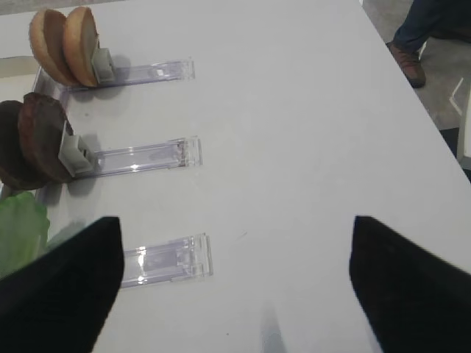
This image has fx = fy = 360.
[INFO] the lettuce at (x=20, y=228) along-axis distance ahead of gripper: 139 mm
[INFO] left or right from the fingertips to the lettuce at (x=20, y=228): left
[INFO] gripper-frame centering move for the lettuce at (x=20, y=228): 167 mm left, 80 mm down
